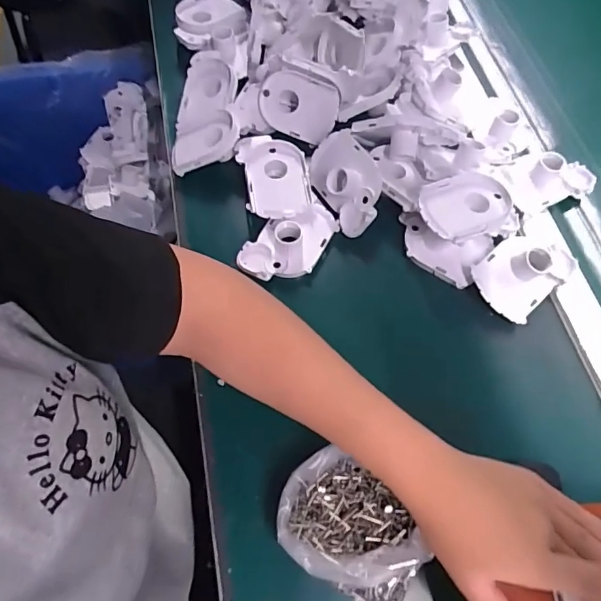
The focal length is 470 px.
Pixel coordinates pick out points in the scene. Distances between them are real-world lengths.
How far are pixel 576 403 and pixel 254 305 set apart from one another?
29.9 centimetres

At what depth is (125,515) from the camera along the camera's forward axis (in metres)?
0.317

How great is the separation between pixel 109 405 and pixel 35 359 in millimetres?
62

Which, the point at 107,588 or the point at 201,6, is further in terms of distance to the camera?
the point at 201,6

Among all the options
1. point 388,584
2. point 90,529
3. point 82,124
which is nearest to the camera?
point 90,529

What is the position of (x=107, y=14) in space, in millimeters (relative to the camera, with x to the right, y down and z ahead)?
(-413, -612, 1005)

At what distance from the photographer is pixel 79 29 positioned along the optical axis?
104.8cm

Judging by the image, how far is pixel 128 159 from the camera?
76.5 cm

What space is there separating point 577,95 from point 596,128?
0.090 meters

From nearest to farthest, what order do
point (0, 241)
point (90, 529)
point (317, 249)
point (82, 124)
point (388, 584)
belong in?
point (0, 241), point (90, 529), point (388, 584), point (317, 249), point (82, 124)

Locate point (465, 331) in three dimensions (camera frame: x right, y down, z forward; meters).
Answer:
(0.155, 0.029, 0.440)

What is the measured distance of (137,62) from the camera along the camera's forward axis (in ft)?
2.492

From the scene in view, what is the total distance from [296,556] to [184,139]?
424 mm

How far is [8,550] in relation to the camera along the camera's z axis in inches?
9.44

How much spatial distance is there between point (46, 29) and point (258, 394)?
1.119 meters

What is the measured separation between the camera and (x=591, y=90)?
1024 millimetres

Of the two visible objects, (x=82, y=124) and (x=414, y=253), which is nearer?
(x=414, y=253)

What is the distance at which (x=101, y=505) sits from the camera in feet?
0.953

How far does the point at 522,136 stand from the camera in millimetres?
518

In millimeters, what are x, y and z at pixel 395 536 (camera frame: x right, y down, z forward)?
(69, 171, 341)

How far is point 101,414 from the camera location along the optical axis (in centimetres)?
30.1

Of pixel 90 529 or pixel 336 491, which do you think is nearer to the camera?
pixel 90 529

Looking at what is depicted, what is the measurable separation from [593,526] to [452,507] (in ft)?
0.316
